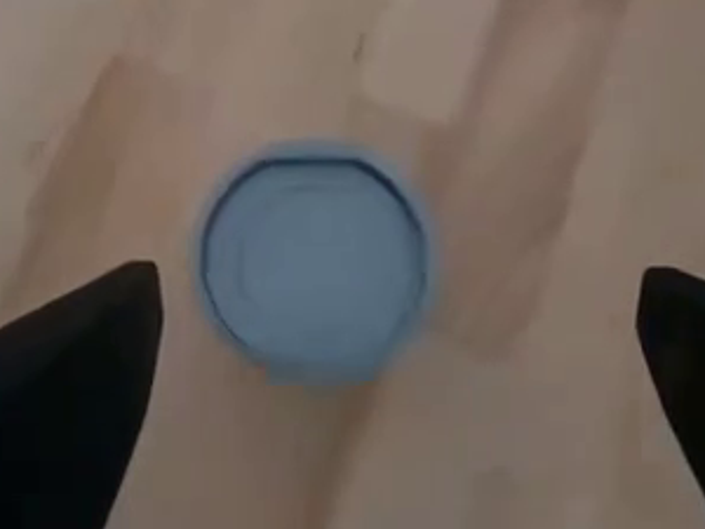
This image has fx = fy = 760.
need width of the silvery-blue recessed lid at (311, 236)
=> ~6.7 centimetres.
